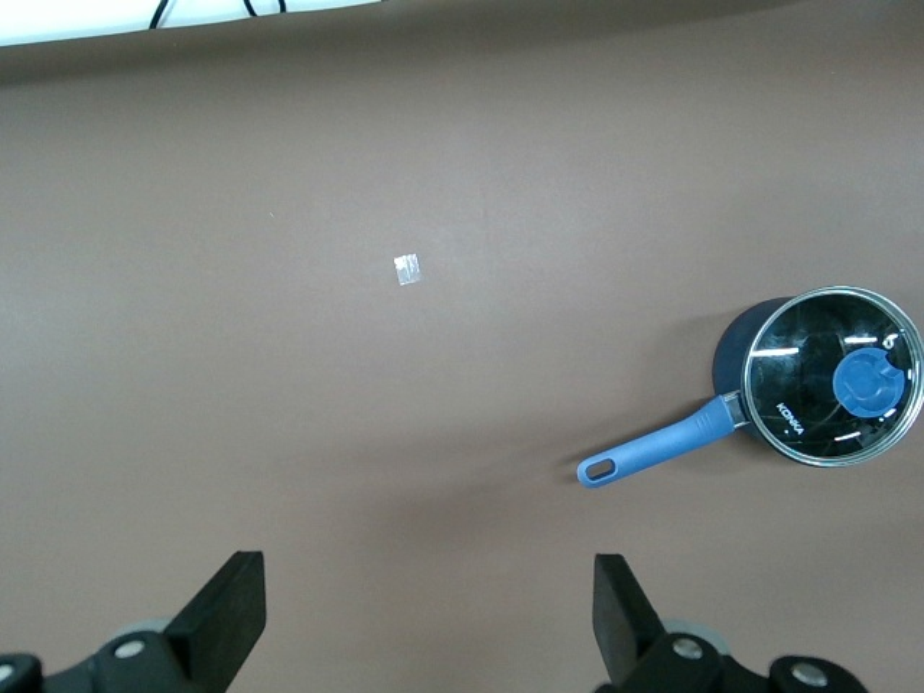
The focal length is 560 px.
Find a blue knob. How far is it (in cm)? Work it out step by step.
Pixel: (868, 381)
Endpoints: (845, 356), (890, 409)
Size in pixels = sqrt((890 - 845)^2 + (409 - 356)^2) = 70 px
Actual size ≈ 6.3 cm
Depth = focal length * actual size / size in pixels = 560 * 6.3 / 70 = 50.4 cm
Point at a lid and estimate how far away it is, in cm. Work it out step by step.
Pixel: (832, 364)
Endpoints: (833, 288), (833, 464)
Size in pixels = 464 - 288 = 176 px
Actual size ≈ 16.8 cm
Depth = focal length * actual size / size in pixels = 560 * 16.8 / 176 = 53.5 cm
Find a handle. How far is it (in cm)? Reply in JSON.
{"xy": [713, 422], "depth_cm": 52.5}
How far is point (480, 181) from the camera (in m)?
0.60
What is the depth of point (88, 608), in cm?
64.1
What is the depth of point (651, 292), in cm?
60.4
